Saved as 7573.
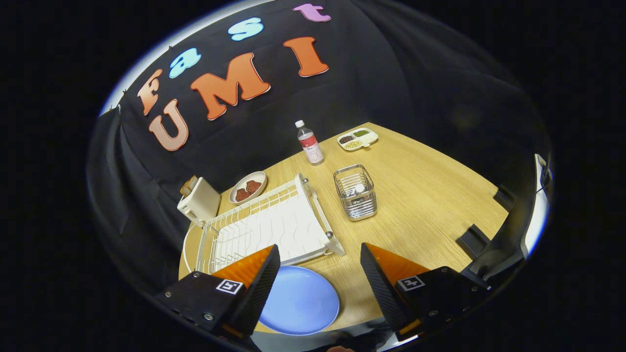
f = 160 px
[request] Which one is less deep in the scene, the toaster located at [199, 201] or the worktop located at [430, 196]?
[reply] worktop
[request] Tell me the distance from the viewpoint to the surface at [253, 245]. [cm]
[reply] 38.0
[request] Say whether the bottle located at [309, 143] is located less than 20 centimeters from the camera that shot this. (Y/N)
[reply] N
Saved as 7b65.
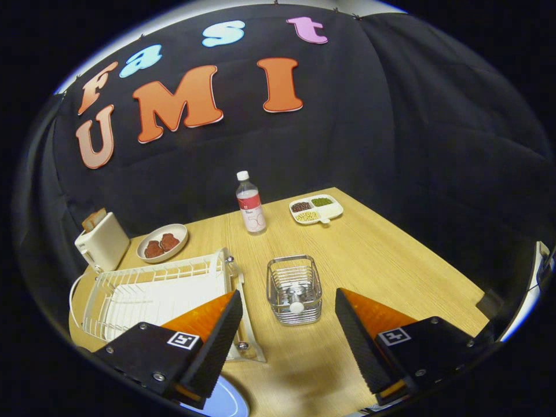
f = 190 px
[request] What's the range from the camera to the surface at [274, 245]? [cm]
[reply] 44.0
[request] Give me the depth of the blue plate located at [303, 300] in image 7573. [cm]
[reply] 21.6
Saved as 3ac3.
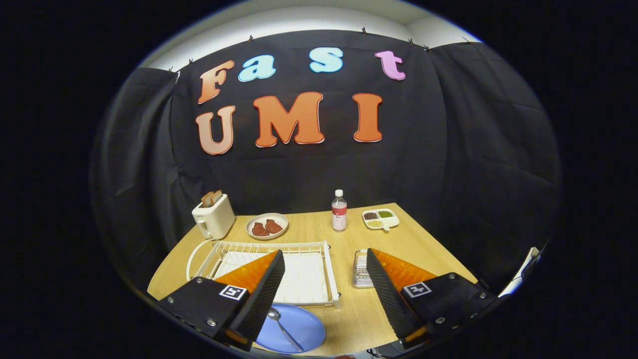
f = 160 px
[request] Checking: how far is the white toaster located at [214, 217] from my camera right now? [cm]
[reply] 52.5
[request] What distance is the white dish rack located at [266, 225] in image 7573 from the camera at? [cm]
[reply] 42.4
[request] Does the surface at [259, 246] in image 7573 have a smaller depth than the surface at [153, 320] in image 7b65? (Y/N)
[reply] N
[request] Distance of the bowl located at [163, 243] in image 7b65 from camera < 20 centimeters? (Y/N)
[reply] N
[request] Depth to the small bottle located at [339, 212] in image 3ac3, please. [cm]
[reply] 58.4
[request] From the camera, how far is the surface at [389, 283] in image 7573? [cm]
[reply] 7.2
